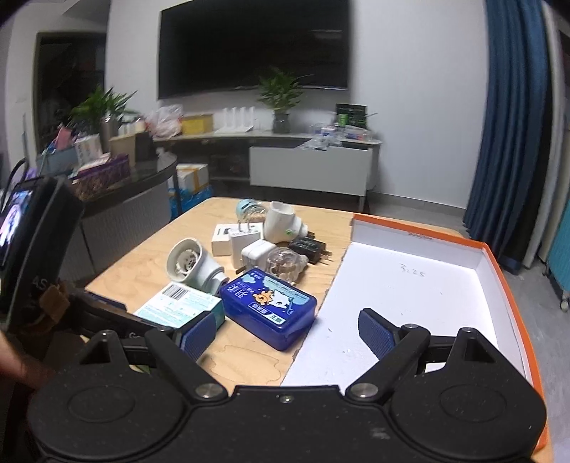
Question: Need the farther of the spot at pixel [396, 183] and the spot at pixel [293, 161] from the camera.
Answer: The spot at pixel [396, 183].

Question: How far does the spot at pixel [211, 352] lie from the point of view of this shot, in cm?
Answer: 22 cm.

Question: Which of the spot at pixel [191, 273] and the spot at pixel [245, 74] is at the greater distance from the camera?
Answer: The spot at pixel [245, 74].

Question: Could you tell me how far apart the spot at pixel [245, 74] and the spot at pixel [211, 352] really are, in cm?
Answer: 170 cm.

Question: How far away does the spot at pixel [294, 118] sit from the point where this was shot, in cm?
Answer: 155 cm.

Question: Estimate how far from the lens the spot at pixel [310, 301] is. Report lengths in cm.
Answer: 24 cm.

Question: Between the spot at pixel [293, 161] and the spot at pixel [191, 273], how far is it, in cm?
Answer: 109 cm.

